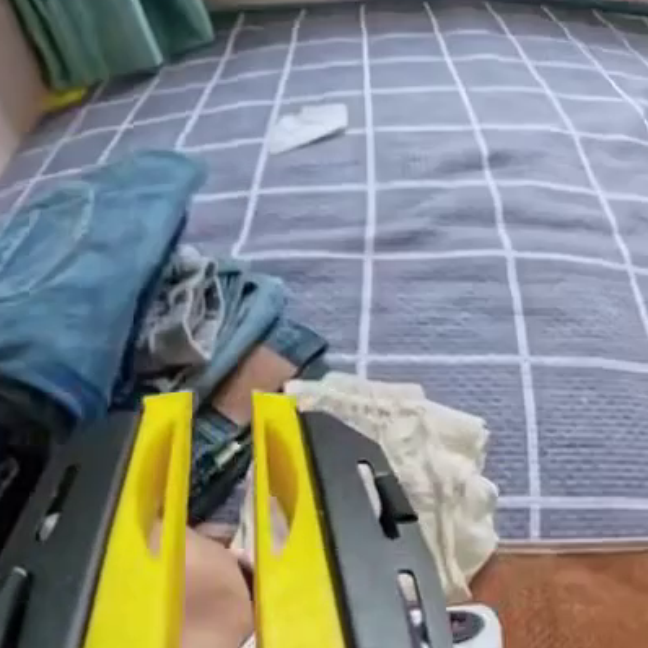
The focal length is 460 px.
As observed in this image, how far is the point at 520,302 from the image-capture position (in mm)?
573

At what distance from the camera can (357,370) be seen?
0.530 m

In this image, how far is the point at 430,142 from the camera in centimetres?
79.6

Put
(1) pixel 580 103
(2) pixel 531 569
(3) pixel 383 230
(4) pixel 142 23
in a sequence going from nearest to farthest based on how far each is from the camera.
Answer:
1. (2) pixel 531 569
2. (3) pixel 383 230
3. (1) pixel 580 103
4. (4) pixel 142 23

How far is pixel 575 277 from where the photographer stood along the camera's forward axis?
23.31 inches

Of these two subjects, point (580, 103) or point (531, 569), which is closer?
point (531, 569)

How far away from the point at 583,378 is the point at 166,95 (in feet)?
3.704

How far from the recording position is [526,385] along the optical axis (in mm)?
504

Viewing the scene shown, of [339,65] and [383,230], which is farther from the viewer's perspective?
[339,65]

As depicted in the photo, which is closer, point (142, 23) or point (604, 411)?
point (604, 411)

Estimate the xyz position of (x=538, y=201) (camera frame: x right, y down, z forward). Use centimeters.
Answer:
(33.8, -19.8, 68.5)

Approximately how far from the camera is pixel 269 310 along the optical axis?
53.5 cm

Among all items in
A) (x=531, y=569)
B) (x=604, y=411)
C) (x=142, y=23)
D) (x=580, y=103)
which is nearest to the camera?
(x=531, y=569)

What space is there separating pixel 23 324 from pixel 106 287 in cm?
7.3

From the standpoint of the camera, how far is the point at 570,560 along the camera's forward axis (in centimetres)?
38.5

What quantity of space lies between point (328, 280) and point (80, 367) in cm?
38.0

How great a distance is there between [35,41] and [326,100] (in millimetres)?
1050

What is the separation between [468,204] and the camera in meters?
0.688

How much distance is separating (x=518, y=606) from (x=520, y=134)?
0.768 m

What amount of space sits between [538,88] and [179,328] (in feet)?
3.077

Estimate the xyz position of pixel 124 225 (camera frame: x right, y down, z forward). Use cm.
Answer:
(-16.9, -9.0, 37.1)

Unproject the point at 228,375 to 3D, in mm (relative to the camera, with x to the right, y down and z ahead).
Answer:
(-105, 56, 496)

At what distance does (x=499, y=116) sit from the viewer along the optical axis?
0.836m
